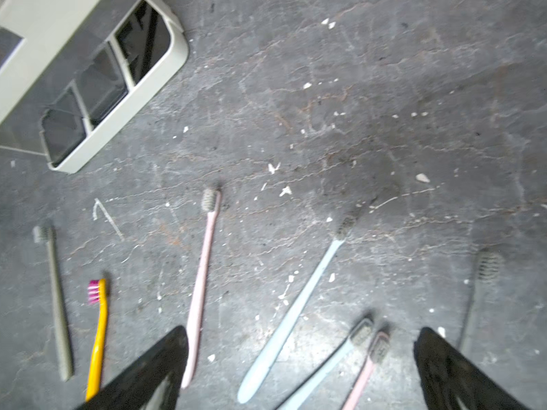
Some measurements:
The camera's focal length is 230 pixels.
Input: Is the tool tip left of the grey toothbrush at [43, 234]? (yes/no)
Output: No.
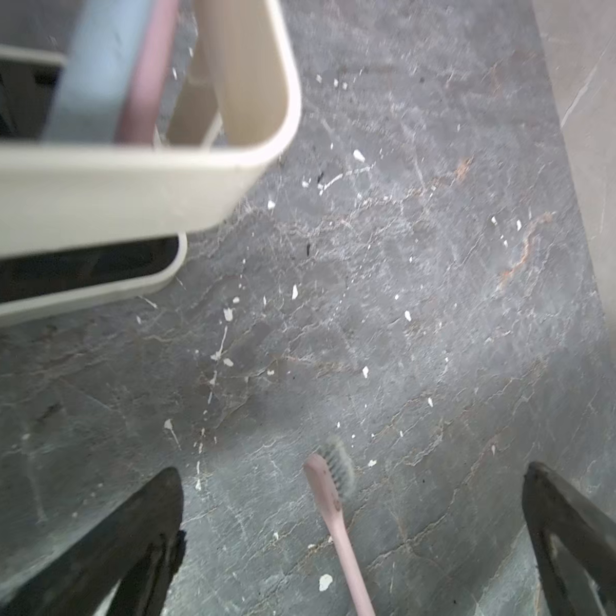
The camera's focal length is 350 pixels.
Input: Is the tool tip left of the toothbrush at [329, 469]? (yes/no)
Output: No.
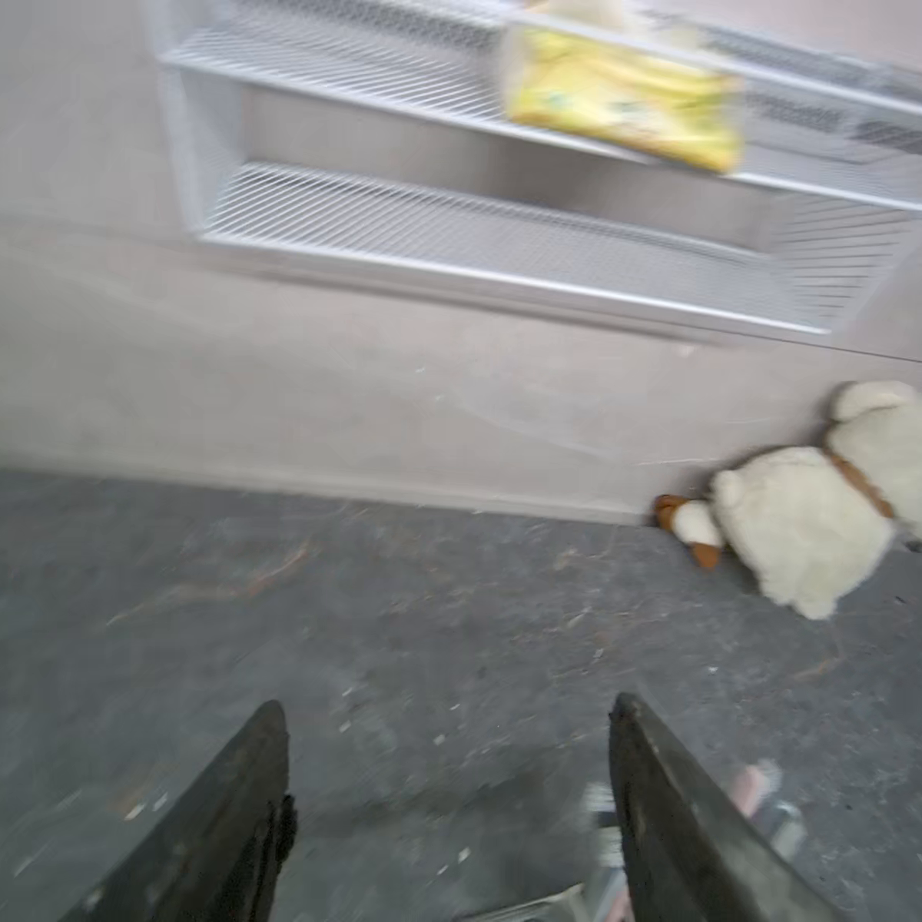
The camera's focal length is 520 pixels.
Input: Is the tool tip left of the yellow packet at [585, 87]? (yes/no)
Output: Yes.
